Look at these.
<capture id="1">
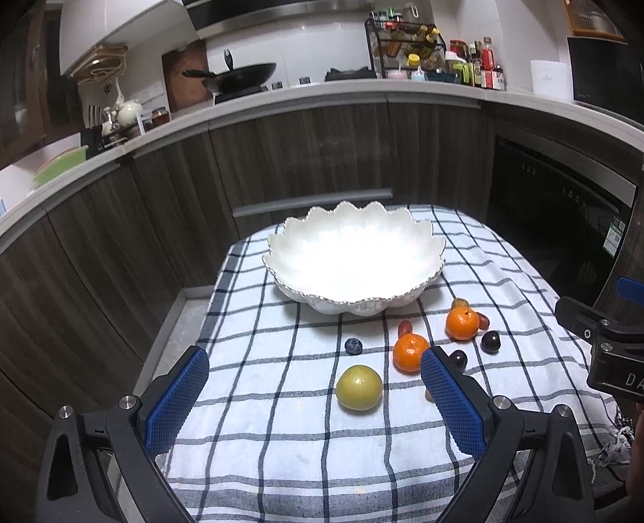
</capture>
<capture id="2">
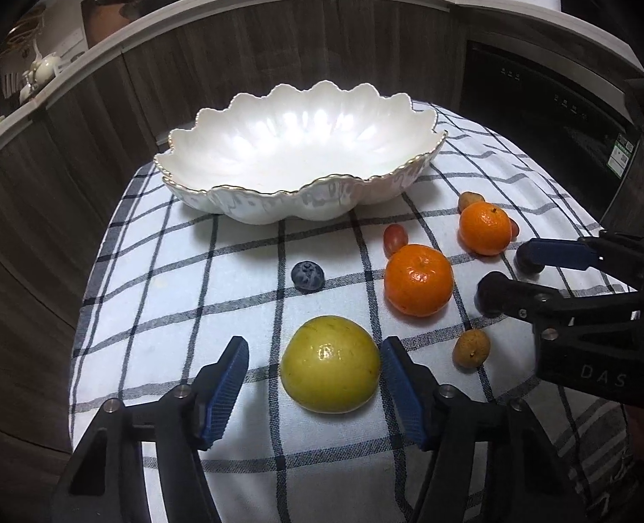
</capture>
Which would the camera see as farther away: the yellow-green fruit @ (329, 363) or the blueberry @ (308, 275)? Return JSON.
{"answer": "blueberry"}

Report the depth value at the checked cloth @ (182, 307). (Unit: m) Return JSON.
{"answer_m": 0.172}

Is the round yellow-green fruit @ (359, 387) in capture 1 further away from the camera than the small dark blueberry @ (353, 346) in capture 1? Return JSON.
{"answer": false}

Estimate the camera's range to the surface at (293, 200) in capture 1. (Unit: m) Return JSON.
{"answer_m": 0.905}

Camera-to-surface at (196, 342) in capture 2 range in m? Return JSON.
{"answer_m": 0.155}

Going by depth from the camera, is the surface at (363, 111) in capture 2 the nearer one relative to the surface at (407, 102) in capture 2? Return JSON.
{"answer": false}

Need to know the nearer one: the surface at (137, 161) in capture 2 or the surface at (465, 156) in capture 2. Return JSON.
{"answer": "surface at (465, 156) in capture 2"}

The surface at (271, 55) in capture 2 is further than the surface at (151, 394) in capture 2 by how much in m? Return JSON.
{"answer_m": 0.402}

